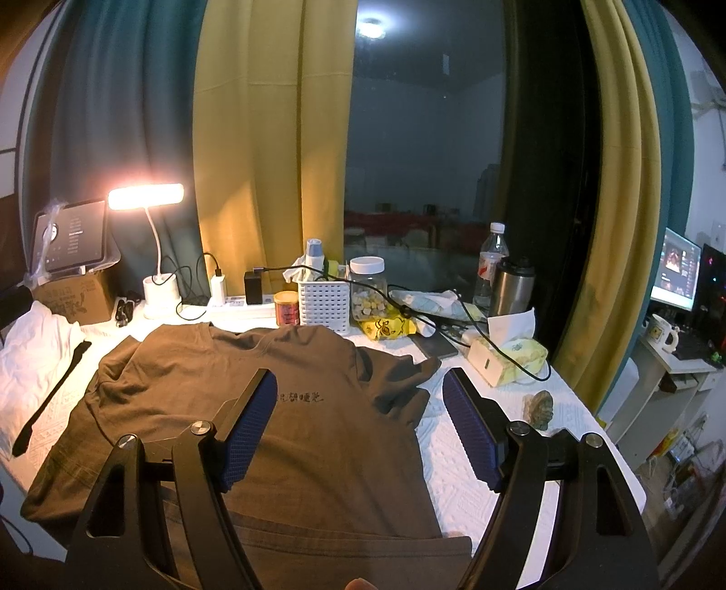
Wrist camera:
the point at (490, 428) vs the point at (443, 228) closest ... The point at (490, 428).
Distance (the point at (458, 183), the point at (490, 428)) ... 0.890 metres.
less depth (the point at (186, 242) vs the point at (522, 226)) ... The point at (186, 242).
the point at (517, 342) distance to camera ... 0.408 metres.
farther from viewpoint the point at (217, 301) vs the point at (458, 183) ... The point at (458, 183).
